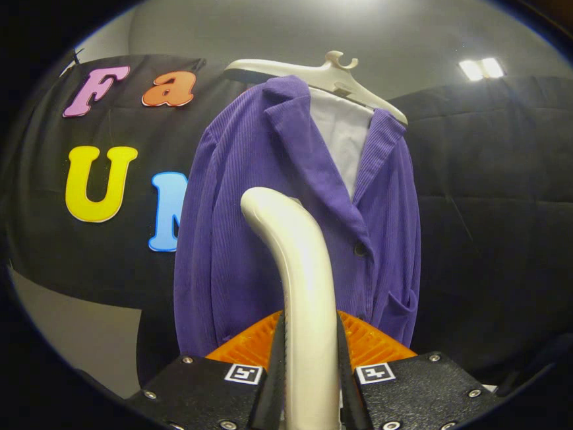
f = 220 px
Q1. Range to the garment steamer at pixel [304, 303] in inches?
A1. 4.4 inches.

Q2. Report the depth value at the spot at pixel [312, 295]. Report lengths in inches.
A2. 4.5 inches.

Q3. Work out how far the garment steamer at pixel [304, 303] is from the spot at pixel [266, 328]. Report lengths in inches.
A3. 1.2 inches.

Q4. What's the z-distance of the spot at pixel [223, 336] from the camera in inches?
A4. 8.1 inches.

Q5. The spot at pixel [266, 328] and the spot at pixel [127, 173]: which of them is farther from the lens?
A5. The spot at pixel [127, 173].

Q6. What's the distance from my viewpoint to the spot at pixel [411, 94] in inches?
A6. 32.1 inches.

Q7. Distance of the spot at pixel [138, 163] from the lens in inches?
A7. 24.2 inches.

Q8. Measure how far the spot at pixel [144, 238] and the spot at pixel [127, 173] are from each other. Report lengths in inches.
A8. 10.4 inches.

